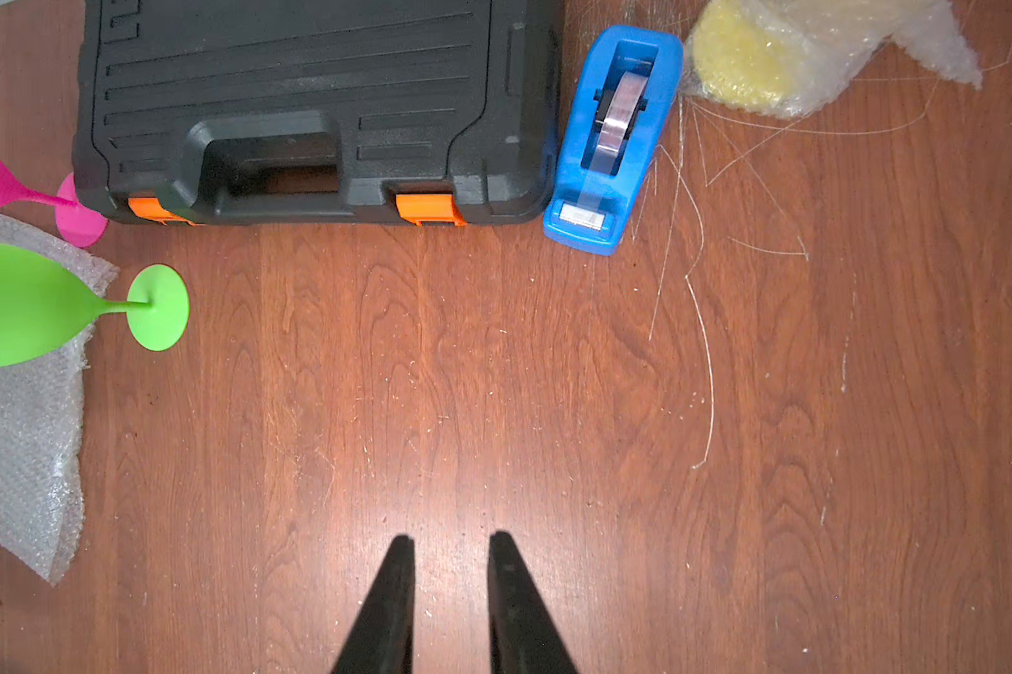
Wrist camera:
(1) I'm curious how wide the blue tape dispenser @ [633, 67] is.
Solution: approximately 5.2cm
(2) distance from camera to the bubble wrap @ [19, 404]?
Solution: approximately 44.4cm
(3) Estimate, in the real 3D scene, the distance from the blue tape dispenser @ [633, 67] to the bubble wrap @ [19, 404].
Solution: approximately 62.3cm
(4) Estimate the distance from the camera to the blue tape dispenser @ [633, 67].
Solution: approximately 25.9cm
